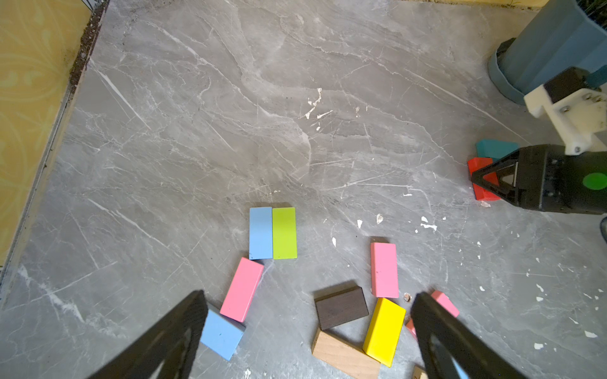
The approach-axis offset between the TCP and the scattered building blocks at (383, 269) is 13.0 centimeters.
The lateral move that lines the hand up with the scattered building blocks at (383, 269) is 9.9 centimeters to the right.
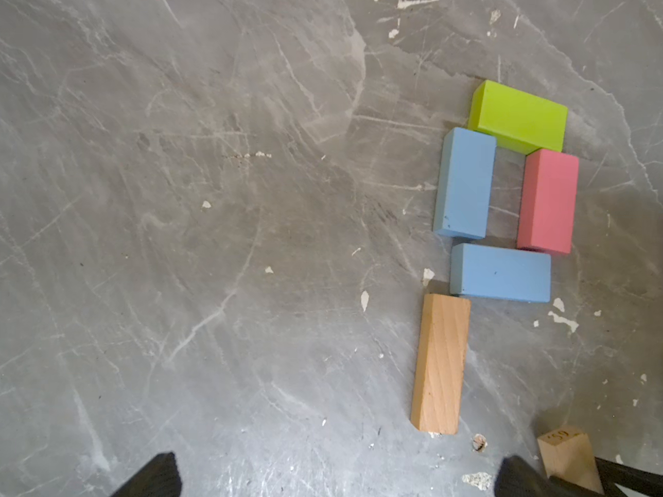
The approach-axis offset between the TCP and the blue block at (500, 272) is 12.9 centimeters.
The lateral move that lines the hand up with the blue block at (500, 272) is 10.3 centimeters to the right.
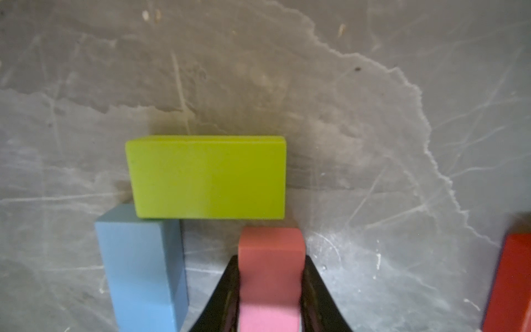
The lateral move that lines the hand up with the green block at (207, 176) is 2.3 centimeters to the left.
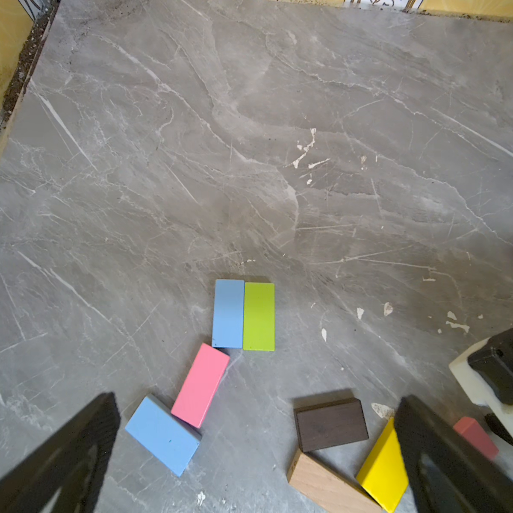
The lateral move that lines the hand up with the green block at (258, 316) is 0.7 centimeters to the right.
